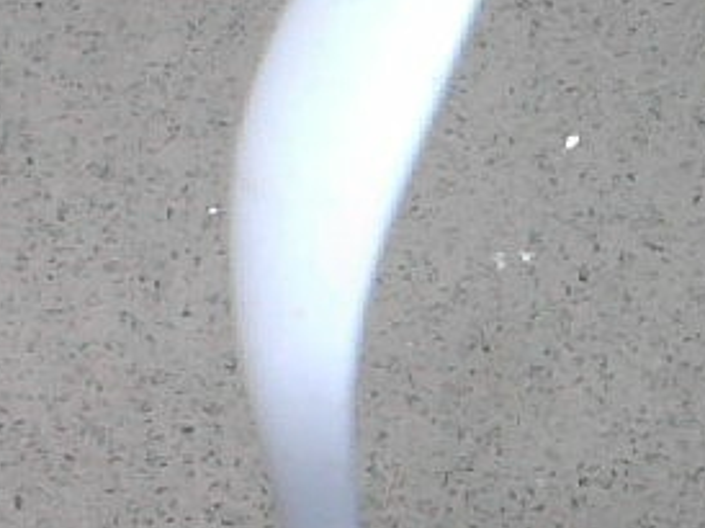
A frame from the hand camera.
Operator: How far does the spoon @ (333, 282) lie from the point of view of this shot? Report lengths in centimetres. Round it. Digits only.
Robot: 9
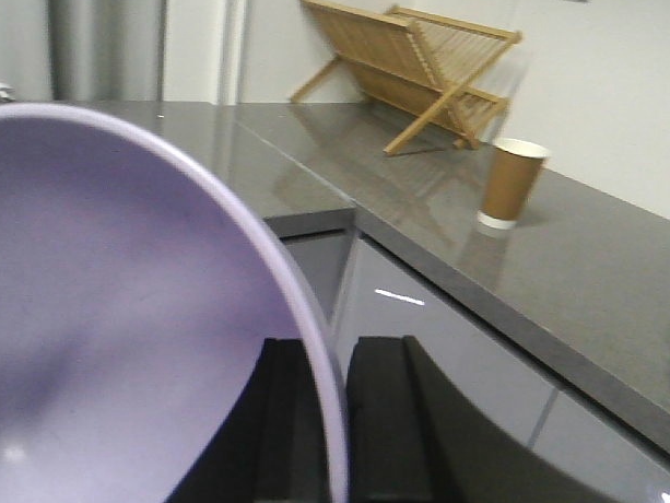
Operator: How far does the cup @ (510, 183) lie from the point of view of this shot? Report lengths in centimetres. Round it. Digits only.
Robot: 84
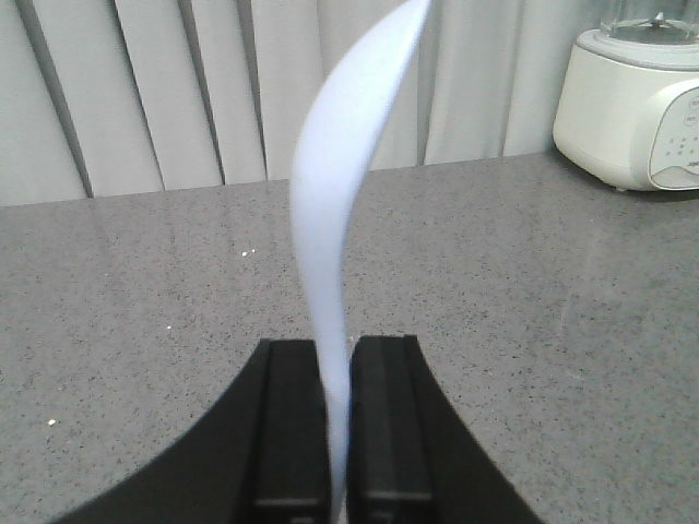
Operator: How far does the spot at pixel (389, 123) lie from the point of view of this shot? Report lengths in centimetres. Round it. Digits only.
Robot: 75
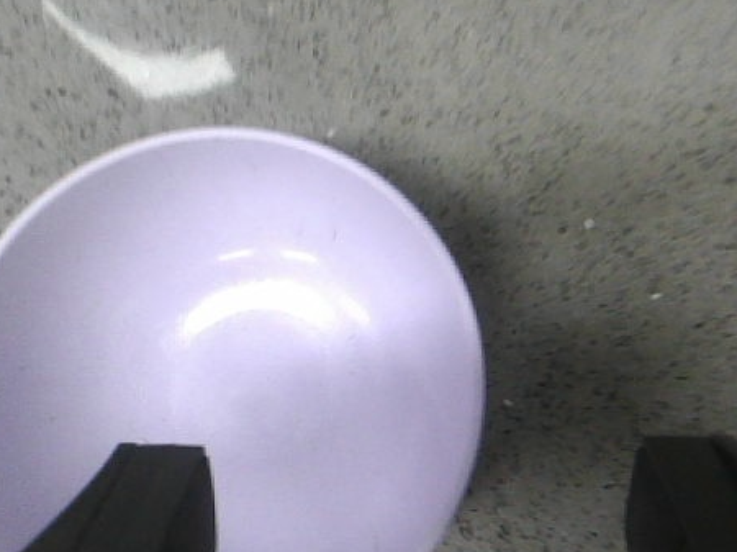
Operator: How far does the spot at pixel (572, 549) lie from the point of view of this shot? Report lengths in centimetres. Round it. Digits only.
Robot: 24
